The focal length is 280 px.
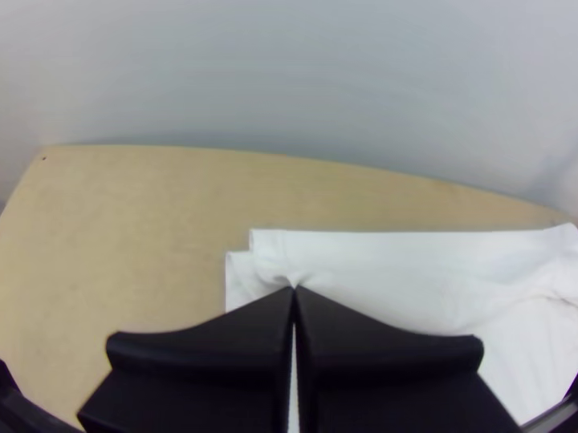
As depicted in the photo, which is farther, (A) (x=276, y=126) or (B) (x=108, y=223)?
(A) (x=276, y=126)

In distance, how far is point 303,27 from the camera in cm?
23.2

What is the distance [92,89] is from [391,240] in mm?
387

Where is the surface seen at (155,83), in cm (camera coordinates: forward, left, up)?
(26.4, 15.3, 15.2)

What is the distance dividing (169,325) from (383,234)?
0.213 metres

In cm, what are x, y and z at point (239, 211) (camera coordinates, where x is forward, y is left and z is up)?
(26.7, 4.8, 0.5)

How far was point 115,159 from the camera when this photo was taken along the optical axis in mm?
289

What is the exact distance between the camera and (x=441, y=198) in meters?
0.325

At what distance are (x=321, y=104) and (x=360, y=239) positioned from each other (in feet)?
0.529

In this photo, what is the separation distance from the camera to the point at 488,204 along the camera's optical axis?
33.8 centimetres

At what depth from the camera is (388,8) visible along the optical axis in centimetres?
21.0

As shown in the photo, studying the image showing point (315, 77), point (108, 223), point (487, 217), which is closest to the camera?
point (108, 223)

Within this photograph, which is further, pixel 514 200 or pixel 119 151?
pixel 514 200

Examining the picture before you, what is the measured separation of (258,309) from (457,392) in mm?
57

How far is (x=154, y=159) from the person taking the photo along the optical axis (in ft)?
0.970

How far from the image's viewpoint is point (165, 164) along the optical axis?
0.963 feet

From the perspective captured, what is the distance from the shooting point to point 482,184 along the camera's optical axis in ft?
1.323

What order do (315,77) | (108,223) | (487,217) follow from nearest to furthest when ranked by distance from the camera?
1. (108,223)
2. (315,77)
3. (487,217)

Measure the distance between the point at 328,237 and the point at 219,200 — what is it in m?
0.113

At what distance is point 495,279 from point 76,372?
42.2cm

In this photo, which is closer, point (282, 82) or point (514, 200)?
point (282, 82)

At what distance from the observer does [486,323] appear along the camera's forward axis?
8.44 inches

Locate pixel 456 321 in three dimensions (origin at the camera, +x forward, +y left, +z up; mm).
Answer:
(214, -158, -99)
